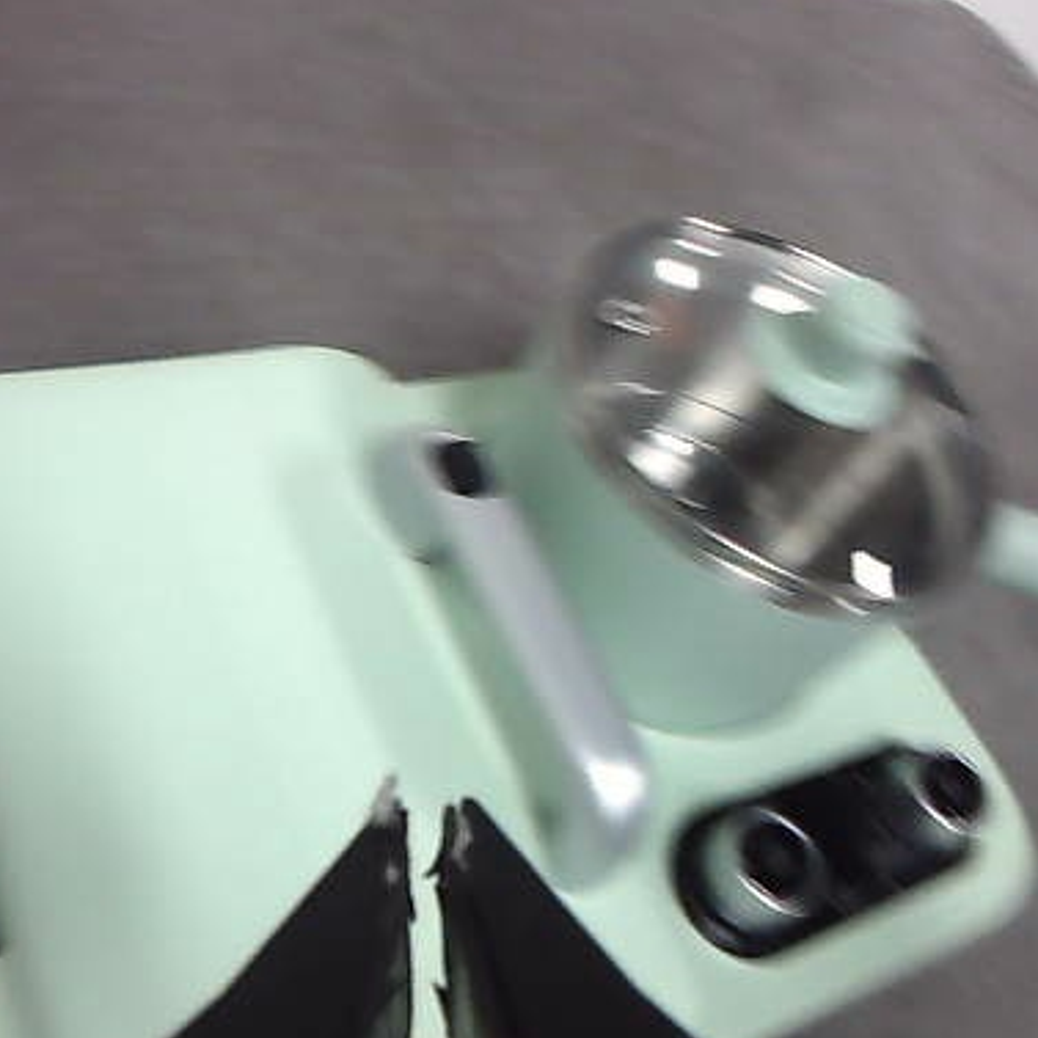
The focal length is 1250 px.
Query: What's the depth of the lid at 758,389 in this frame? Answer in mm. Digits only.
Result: 400
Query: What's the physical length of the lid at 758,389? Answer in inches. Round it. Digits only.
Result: 6
